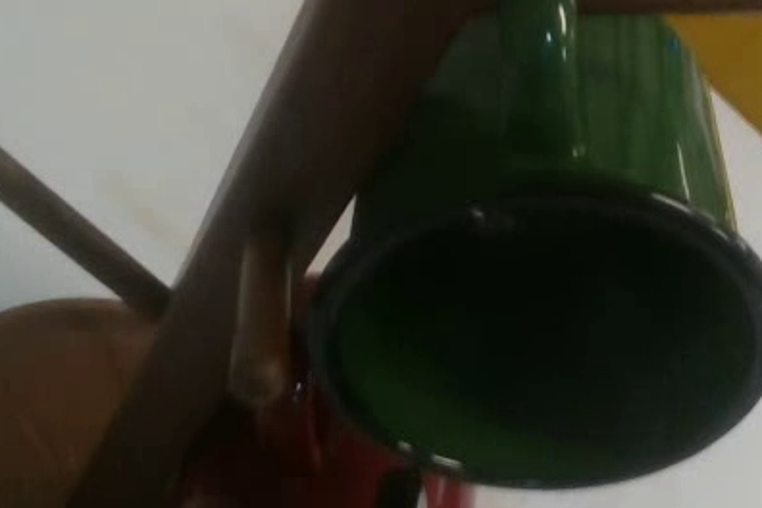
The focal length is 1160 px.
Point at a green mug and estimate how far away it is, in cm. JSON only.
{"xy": [545, 310], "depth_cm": 27.6}
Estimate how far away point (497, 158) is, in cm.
20.4
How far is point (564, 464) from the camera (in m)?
0.25
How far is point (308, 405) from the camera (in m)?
0.29
